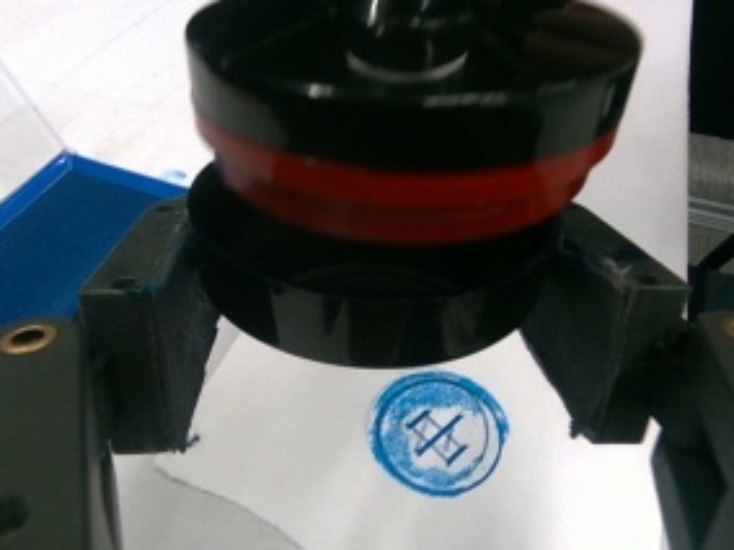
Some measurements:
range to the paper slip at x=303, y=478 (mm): 172
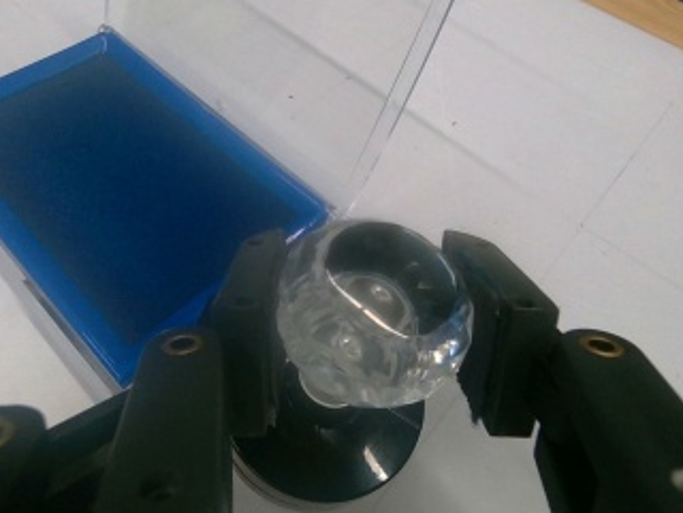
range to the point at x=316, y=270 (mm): 85
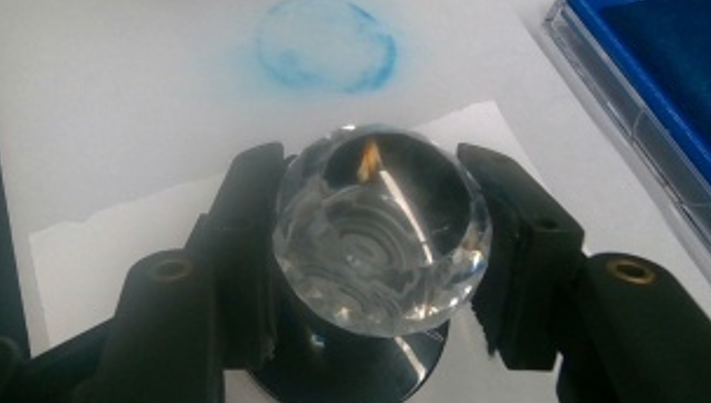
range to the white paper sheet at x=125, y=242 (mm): 134
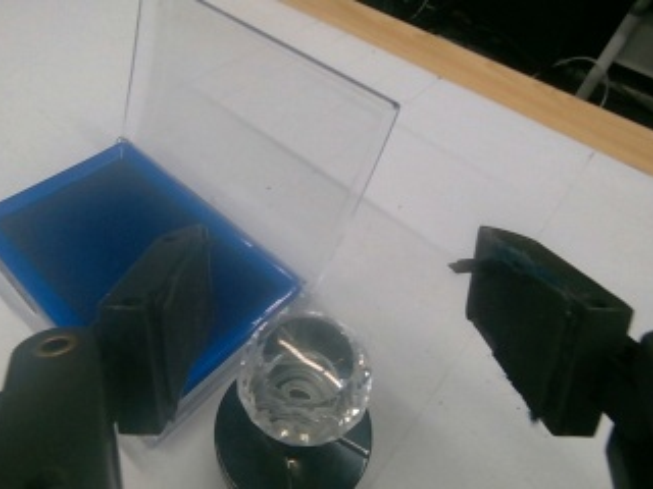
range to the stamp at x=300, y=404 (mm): 107
